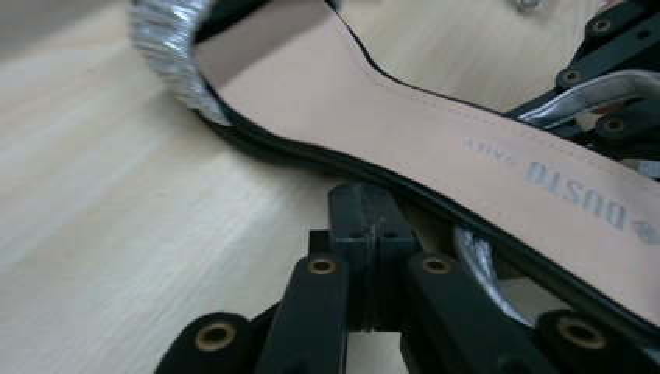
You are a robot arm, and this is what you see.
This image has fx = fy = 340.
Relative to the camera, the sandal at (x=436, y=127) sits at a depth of 0.123 meters.
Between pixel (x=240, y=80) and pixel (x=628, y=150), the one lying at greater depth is pixel (x=240, y=80).
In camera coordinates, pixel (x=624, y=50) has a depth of 0.118 meters.
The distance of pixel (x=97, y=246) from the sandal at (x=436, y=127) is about 0.121 meters.
